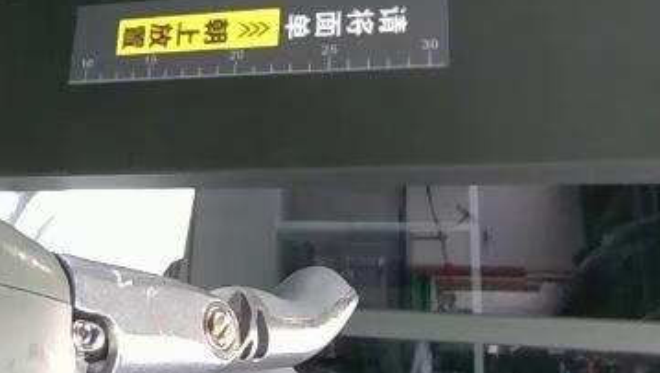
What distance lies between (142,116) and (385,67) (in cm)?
11.4

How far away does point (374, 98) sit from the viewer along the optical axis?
0.35 m

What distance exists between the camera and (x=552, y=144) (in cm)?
33.5

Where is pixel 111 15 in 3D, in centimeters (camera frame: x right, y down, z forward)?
(-10.9, -8.6, 38.2)

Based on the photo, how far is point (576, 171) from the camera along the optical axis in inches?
13.28

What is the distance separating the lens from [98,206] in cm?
48.7

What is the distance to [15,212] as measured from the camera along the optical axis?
42.1cm

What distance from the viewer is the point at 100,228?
493 millimetres

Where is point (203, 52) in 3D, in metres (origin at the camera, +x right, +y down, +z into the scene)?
(-0.060, -0.063, 0.369)

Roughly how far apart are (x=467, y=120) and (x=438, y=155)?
0.02 metres

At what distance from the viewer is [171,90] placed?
0.37 meters

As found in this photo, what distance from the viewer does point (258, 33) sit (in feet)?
1.20

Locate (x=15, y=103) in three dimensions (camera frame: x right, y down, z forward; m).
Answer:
(-0.159, -0.041, 0.379)

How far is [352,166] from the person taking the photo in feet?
1.14
